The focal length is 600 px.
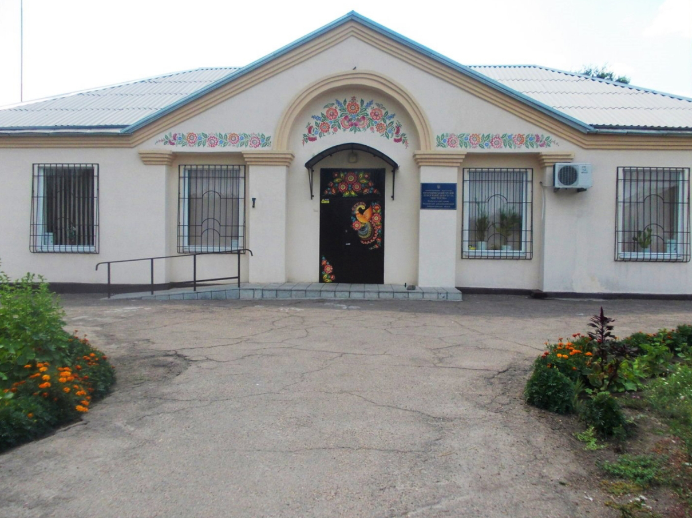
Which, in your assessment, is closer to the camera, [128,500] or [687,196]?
[128,500]

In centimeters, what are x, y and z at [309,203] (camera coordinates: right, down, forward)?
(-79, -120, 1286)

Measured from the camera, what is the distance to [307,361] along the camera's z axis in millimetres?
6489

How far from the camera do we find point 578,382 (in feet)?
16.1

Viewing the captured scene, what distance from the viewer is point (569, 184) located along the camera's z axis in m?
11.9

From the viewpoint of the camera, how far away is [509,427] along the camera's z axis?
14.7 feet

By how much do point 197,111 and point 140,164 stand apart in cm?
165

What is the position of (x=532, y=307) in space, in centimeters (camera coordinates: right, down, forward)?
(338, 89, 1092)

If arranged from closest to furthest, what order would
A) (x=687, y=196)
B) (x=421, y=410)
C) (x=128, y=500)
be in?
(x=128, y=500) < (x=421, y=410) < (x=687, y=196)

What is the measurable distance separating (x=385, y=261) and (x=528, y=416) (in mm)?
8290

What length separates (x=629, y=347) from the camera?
5.60 metres

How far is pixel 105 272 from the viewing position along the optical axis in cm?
1280

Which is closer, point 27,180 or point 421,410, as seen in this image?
point 421,410

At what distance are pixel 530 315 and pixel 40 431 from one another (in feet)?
25.4

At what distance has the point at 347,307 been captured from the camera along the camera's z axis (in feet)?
34.0

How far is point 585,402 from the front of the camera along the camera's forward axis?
15.4 feet

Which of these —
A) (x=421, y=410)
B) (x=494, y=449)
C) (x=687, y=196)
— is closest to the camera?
(x=494, y=449)

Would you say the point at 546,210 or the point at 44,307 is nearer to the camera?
the point at 44,307

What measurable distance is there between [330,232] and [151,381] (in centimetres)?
754

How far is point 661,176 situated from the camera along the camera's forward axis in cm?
1239

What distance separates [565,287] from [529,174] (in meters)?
2.47

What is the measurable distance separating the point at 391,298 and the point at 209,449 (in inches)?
303

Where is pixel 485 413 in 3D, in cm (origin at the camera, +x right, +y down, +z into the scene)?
(112, 124, 482)
